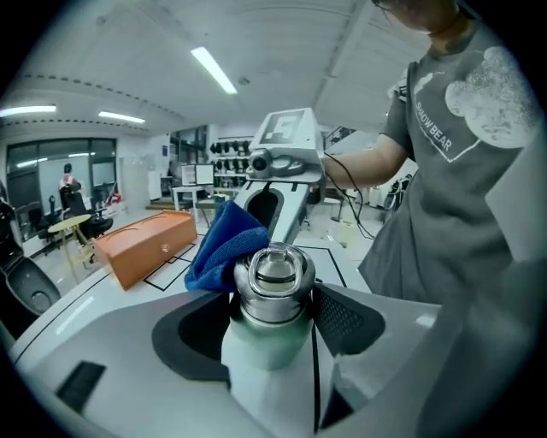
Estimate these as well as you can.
Pixel (208, 297) nearer to the lens than pixel (300, 167)? Answer yes or no.
Answer: Yes.
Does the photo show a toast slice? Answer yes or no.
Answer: No.
Find a pale-green bottle and give the pixel.
Answer: (272, 281)
